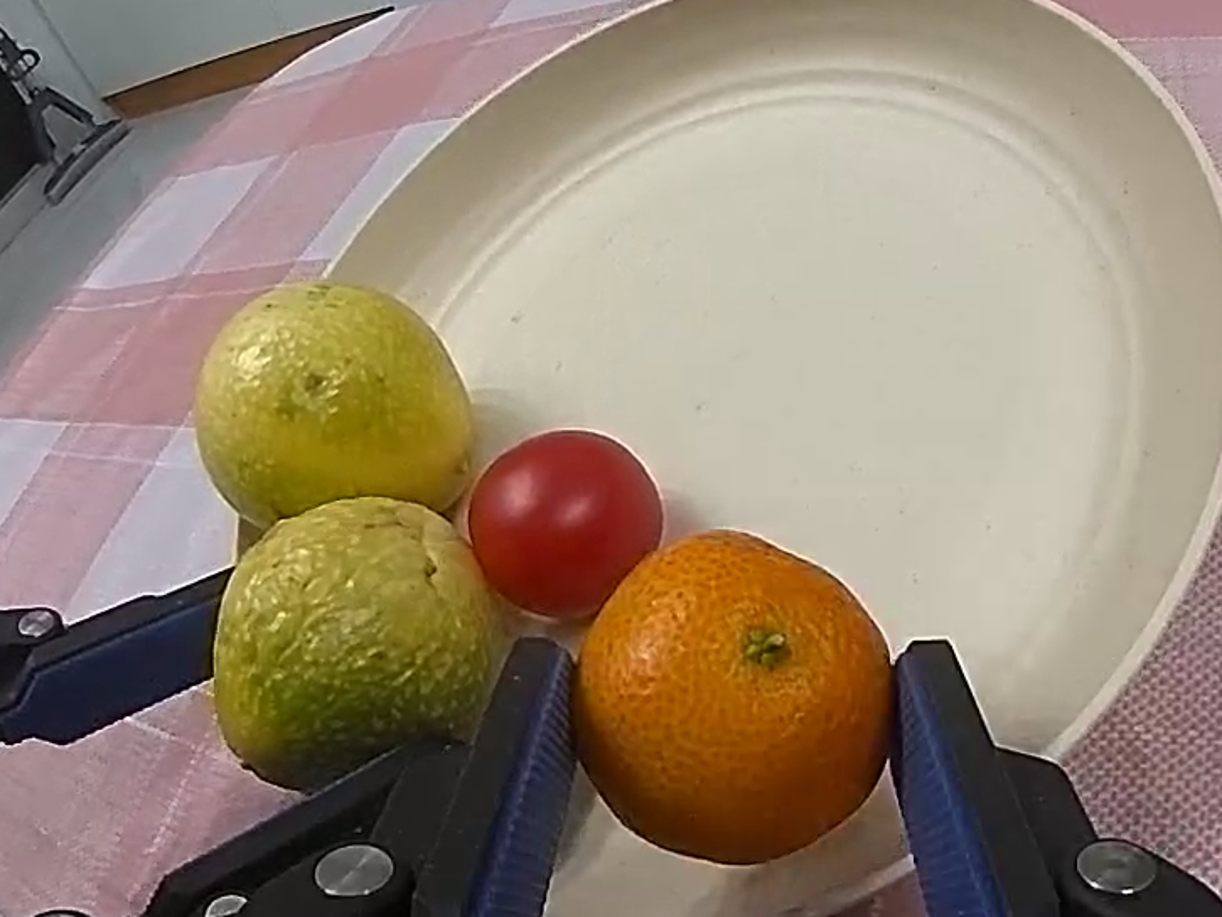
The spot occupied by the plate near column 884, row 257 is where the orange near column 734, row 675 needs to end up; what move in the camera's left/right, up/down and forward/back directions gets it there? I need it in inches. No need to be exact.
1 right / 2 up / 4 forward
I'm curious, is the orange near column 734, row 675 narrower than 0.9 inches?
No.
